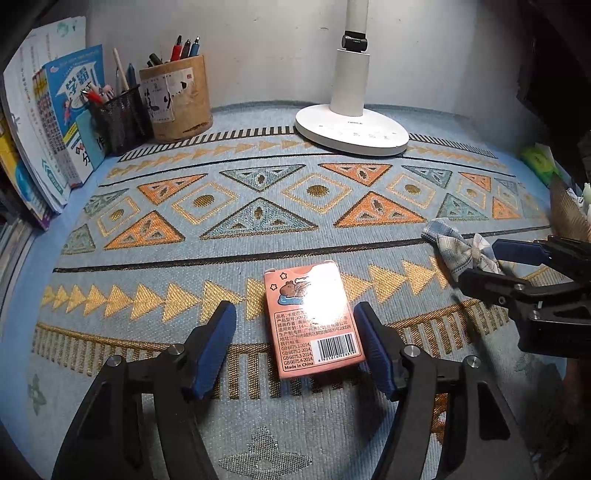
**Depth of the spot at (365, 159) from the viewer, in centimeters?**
23.4 cm or so.

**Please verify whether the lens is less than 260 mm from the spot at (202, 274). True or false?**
True

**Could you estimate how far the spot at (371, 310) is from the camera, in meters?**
I'd estimate 0.102 m.

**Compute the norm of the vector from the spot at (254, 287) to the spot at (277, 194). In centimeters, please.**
Roughly 9.0 cm in a straight line.

